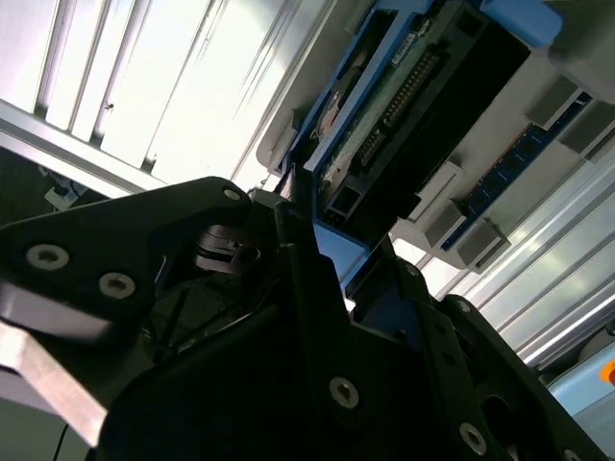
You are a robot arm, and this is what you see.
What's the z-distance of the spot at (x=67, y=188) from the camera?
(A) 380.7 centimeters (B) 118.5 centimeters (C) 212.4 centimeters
(B) 118.5 centimeters

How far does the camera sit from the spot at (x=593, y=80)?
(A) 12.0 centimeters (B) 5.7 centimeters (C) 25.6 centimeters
(A) 12.0 centimeters

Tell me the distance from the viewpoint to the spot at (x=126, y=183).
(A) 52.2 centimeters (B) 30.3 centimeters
(B) 30.3 centimeters

